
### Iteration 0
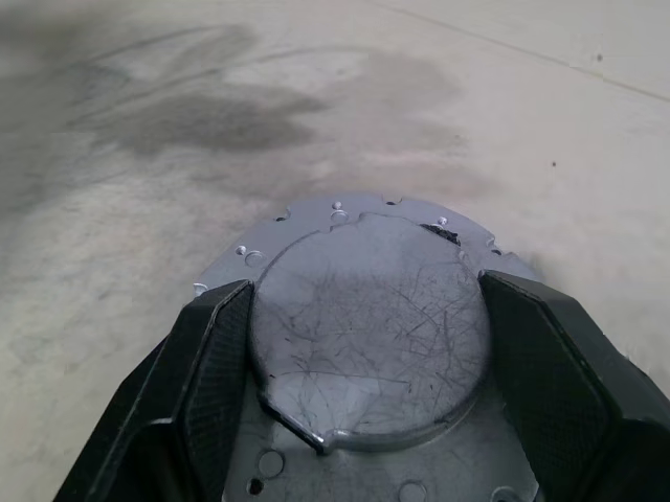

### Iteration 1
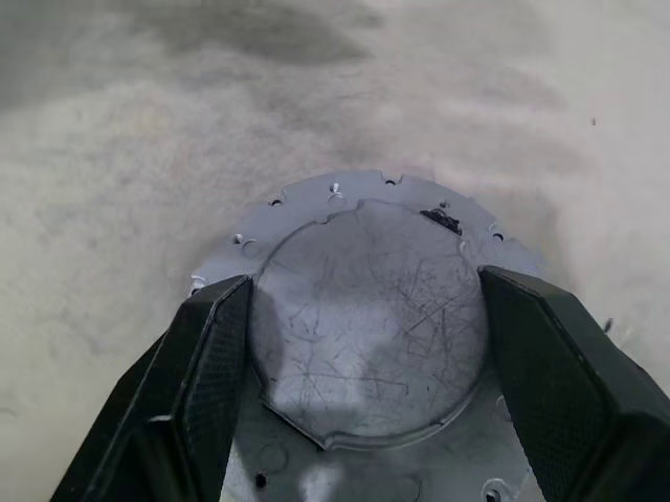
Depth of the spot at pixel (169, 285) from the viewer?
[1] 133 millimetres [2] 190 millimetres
[1] 133 millimetres
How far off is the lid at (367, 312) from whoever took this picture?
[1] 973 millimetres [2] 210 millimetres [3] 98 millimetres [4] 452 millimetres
[3] 98 millimetres
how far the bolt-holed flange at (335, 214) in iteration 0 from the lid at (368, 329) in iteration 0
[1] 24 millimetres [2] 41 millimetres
[2] 41 millimetres
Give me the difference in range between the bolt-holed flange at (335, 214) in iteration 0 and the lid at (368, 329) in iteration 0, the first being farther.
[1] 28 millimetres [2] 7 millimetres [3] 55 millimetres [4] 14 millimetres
[1] 28 millimetres
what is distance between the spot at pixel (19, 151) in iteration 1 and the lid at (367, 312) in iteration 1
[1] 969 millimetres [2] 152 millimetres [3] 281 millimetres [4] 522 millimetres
[2] 152 millimetres
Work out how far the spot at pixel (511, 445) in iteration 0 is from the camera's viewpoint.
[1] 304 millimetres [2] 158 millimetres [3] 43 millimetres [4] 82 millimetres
[4] 82 millimetres
